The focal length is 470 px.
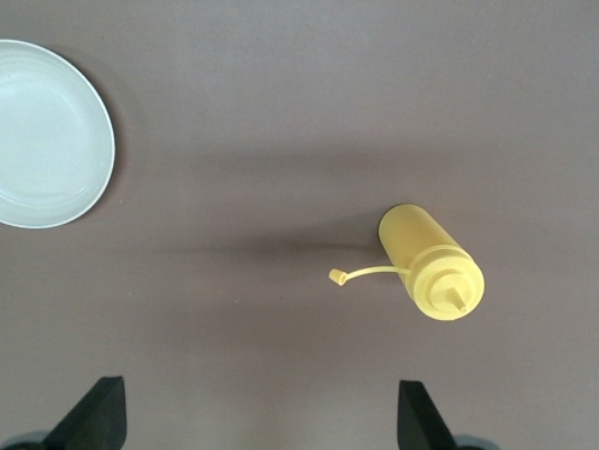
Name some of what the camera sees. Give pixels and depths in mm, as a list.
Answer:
- yellow squeeze bottle (432,262): 391 mm
- beige plate (21,131): 503 mm

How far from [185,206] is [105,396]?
16.40 inches

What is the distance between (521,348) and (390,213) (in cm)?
26.6

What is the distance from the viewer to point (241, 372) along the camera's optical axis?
609 millimetres

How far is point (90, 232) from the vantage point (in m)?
0.55

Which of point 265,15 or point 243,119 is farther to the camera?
point 243,119

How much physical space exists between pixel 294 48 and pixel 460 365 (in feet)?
1.47

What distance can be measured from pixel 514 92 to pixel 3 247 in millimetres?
615

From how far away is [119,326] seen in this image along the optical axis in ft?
1.92

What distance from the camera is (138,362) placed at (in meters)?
0.60

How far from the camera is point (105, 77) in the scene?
1.614ft

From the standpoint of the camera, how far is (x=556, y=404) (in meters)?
0.64

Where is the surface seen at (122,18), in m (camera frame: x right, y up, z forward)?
(-0.183, 0.213, 0.475)

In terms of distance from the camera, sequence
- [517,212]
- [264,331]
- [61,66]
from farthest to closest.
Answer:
[264,331] > [517,212] > [61,66]

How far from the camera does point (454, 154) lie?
1.729ft

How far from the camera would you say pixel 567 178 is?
53.9 centimetres

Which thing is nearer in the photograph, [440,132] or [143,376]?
[440,132]

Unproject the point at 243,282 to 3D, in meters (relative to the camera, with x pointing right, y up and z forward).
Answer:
(-0.068, -0.070, 0.569)
